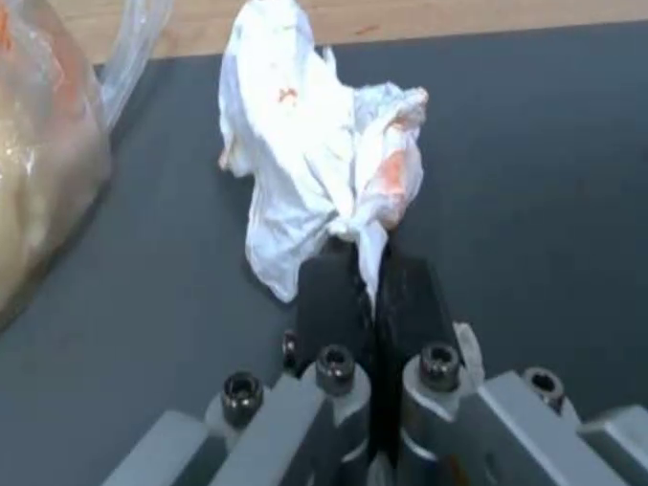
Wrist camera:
What's the distance from my viewpoint to the point at (209, 479)? -> 7.5 centimeters
How far is the crumpled tissue @ (324, 150) from me, looking through this camera? -> 12.8 centimeters
Distance, the crumpled tissue @ (324, 150) to the point at (555, 187)? -> 6.9 centimeters
how far away is the point at (47, 455) from the camera in this shot -> 10.3 centimeters
